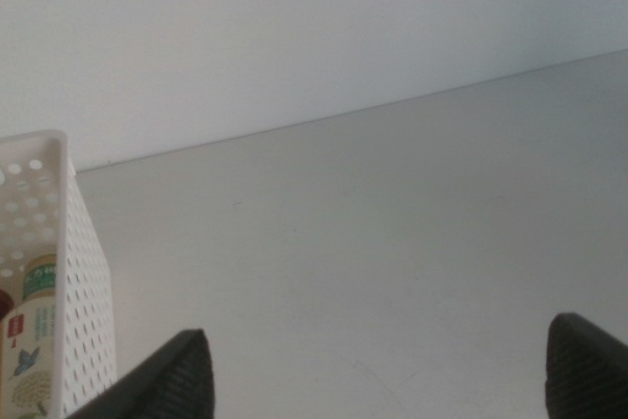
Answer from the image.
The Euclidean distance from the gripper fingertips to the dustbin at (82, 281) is thirty-two centimetres.
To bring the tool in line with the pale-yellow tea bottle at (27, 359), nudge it left.
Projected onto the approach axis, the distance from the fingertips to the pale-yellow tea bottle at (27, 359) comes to twenty-one centimetres.
